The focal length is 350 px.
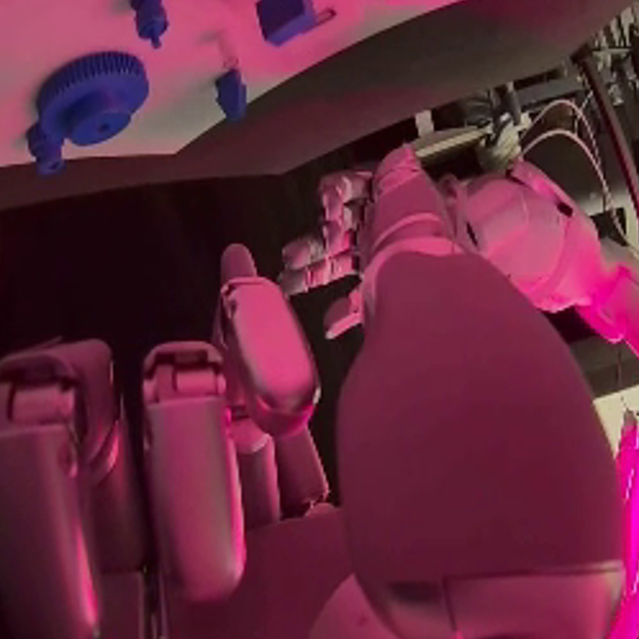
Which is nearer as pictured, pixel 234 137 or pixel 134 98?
pixel 134 98

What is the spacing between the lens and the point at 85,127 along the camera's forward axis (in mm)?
143

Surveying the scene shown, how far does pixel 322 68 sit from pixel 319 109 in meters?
0.12

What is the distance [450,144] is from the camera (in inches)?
53.51

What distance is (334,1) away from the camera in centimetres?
15.6

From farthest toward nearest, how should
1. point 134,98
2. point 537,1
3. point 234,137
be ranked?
1. point 234,137
2. point 537,1
3. point 134,98

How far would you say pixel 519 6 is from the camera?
222mm

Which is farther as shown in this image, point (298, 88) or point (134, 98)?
point (298, 88)

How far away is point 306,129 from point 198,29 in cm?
31.2

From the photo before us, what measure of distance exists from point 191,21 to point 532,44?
0.41 metres

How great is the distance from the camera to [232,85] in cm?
20.6

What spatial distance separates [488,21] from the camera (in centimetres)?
24.8

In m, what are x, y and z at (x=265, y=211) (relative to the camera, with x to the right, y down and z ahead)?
(-0.162, -0.258, 1.009)

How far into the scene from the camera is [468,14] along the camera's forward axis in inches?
8.89

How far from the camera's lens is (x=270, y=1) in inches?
4.54

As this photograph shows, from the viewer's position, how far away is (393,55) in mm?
281

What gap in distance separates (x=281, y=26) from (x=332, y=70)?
18.6 cm

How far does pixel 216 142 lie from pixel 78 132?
22.9 cm

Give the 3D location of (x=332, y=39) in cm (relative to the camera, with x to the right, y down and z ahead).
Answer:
(0.8, -15.3, 20.7)

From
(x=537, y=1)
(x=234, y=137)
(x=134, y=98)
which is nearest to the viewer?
(x=134, y=98)

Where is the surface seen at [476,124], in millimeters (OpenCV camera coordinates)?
(708, -712, 1377)

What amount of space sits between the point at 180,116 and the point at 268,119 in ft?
0.43
